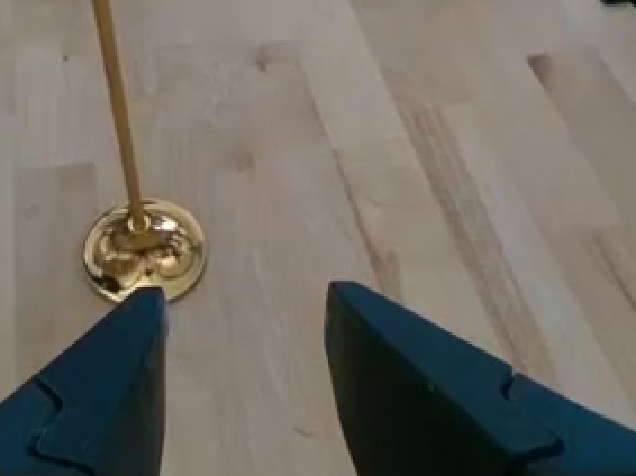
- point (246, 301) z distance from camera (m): 0.373
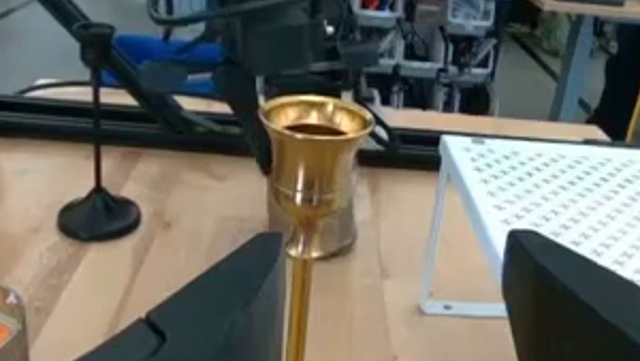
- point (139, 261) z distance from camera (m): 0.544
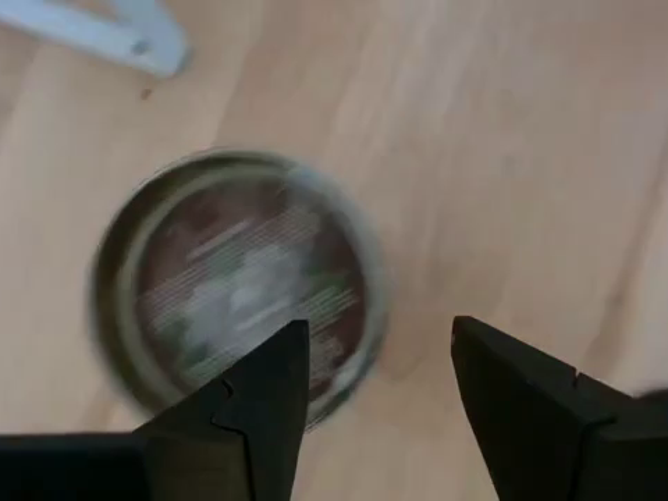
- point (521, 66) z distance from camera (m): 0.200
